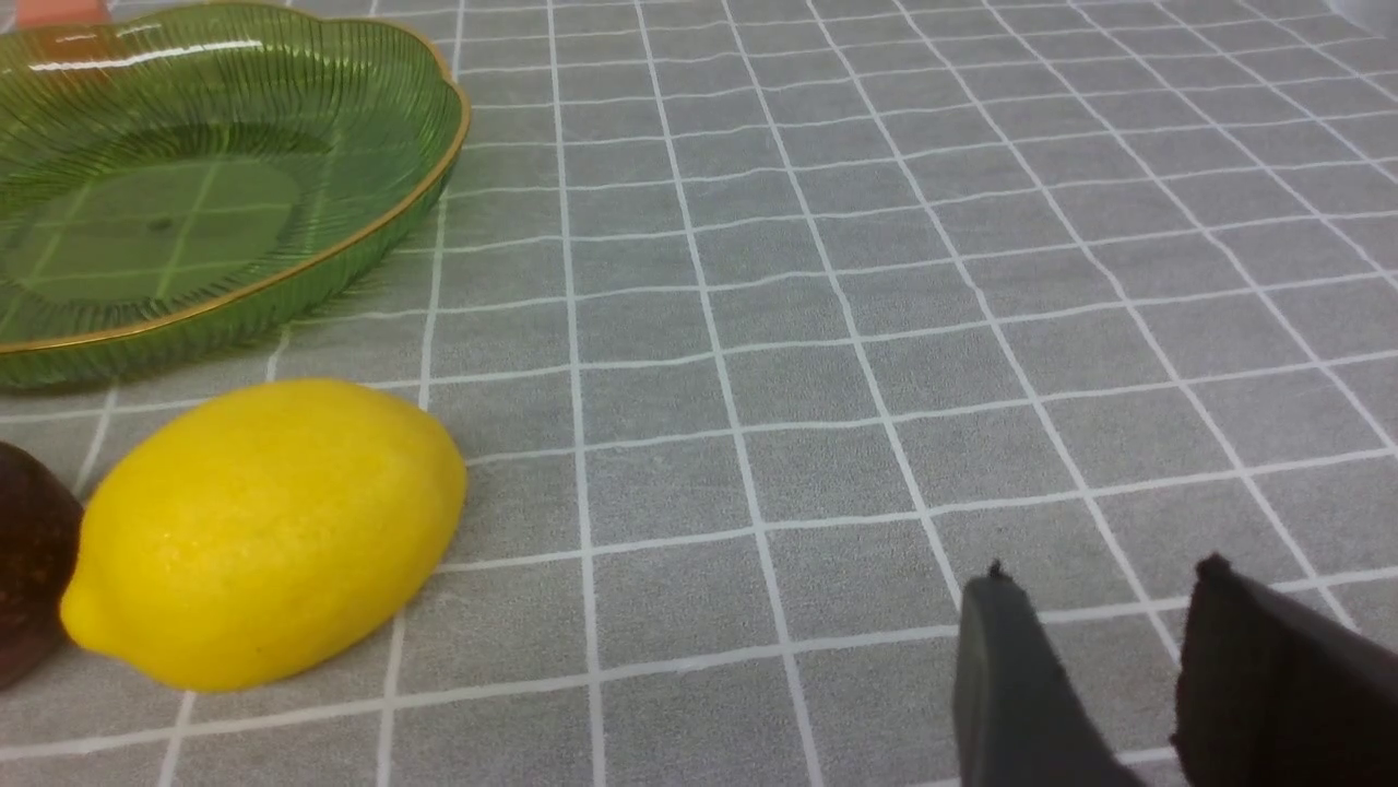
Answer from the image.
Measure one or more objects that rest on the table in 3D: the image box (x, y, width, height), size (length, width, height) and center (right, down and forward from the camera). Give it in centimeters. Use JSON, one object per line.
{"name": "yellow lemon", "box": [61, 379, 406, 313], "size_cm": [8.3, 5.4, 5.6], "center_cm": [-9.5, 3.6, 23.6]}

